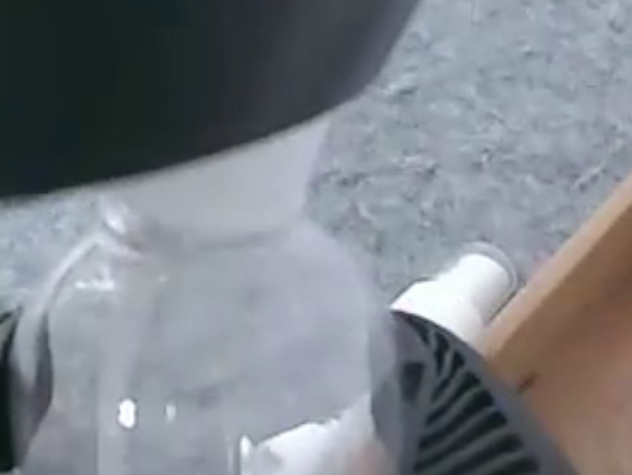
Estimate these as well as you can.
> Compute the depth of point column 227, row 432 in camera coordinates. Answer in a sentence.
The estimated depth of point column 227, row 432 from the camera is 11.3 cm.
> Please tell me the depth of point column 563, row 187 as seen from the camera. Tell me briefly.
Point column 563, row 187 is at a depth of 40.4 cm.
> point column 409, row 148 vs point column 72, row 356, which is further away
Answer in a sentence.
Out of point column 409, row 148 and point column 72, row 356, the one further from the camera is point column 409, row 148.
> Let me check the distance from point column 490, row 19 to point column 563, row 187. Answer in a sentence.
distance from point column 490, row 19 to point column 563, row 187 is roughly 9.6 cm
